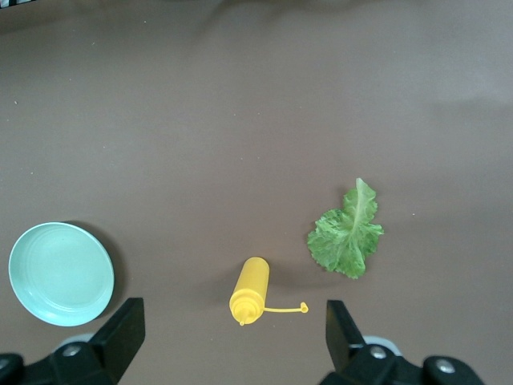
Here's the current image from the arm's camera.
Once the image is turned upside down by a half-turn rotation, is the leaf at <345, 238> on the right or left of the yellow squeeze bottle at <248, 297>? Answer: left
Suppose the frame were flipped horizontally; would the yellow squeeze bottle at <248, 297> then be leftward of the leaf at <345, 238>? Answer: no
Which of the leaf at <345, 238> or the yellow squeeze bottle at <248, 297> has the larger y coordinate if y increases downward in the image? Answer: the yellow squeeze bottle
